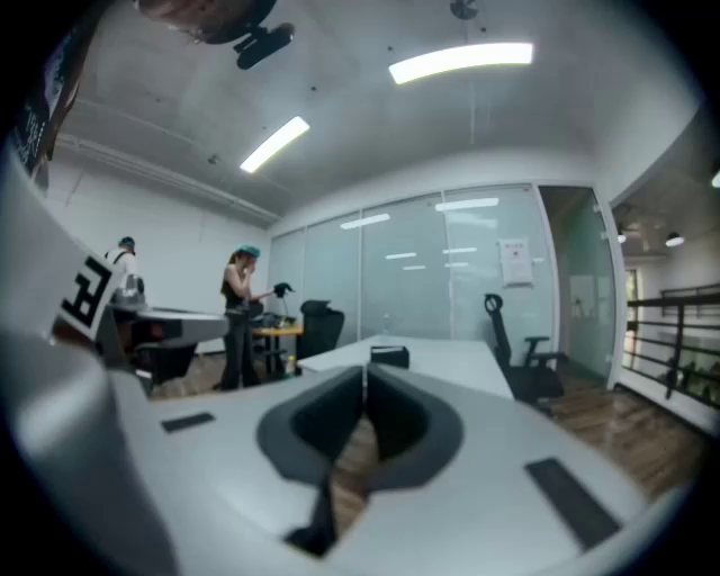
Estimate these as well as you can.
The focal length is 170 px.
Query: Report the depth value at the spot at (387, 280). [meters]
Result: About 2.003 m.
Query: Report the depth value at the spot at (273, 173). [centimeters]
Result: I'd say 279.1 cm.
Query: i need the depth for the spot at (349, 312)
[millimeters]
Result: Estimated at 2206 mm.
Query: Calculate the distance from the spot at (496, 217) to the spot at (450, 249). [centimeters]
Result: ~62.9 cm
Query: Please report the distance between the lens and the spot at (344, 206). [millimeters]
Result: I'd say 2476 mm.
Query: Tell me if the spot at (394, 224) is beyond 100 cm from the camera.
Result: yes
